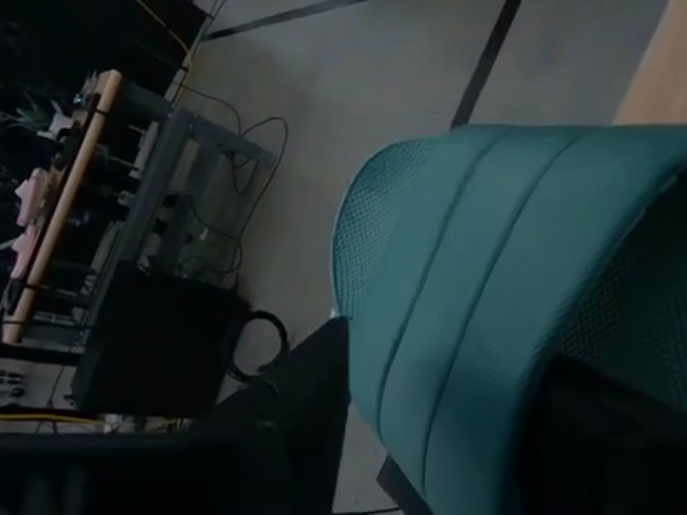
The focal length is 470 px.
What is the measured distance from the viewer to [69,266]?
2.432 metres

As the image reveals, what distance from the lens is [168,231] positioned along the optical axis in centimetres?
265.6

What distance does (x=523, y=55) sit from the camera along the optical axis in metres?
1.427

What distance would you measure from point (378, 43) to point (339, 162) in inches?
22.01

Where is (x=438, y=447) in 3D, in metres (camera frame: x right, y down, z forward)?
(0.018, 0.036, 0.086)

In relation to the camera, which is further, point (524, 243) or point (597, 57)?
point (597, 57)

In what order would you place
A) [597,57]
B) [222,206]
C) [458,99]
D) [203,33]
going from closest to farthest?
[597,57] < [458,99] < [222,206] < [203,33]

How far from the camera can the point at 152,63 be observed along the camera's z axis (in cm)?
328.6

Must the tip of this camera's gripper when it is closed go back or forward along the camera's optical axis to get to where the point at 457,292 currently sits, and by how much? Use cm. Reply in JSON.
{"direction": "back", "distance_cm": 2.1}

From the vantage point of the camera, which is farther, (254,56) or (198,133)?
(254,56)

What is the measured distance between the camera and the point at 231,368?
6.630ft

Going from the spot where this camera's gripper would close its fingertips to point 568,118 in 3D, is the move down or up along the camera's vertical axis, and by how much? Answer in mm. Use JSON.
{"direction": "up", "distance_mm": 407}

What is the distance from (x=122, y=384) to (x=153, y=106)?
1224 mm

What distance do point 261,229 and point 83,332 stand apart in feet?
3.106

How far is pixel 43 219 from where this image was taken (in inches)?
81.32

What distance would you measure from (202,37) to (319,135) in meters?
2.185

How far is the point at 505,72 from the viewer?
146.1 cm

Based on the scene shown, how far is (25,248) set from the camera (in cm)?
212.7

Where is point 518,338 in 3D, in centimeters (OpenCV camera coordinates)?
(2.9, 1.3, 7.5)

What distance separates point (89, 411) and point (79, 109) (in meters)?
1.309

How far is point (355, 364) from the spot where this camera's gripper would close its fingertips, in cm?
1.5

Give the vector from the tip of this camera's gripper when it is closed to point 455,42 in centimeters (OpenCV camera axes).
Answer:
(39.1, -80.0, 154.6)

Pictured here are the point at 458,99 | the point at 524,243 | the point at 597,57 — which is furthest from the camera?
the point at 458,99

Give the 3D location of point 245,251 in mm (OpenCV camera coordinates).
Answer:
(-481, -31, 2336)

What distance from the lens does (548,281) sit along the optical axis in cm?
7.3

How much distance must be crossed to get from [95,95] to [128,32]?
152.6 cm

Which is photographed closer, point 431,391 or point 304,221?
point 431,391
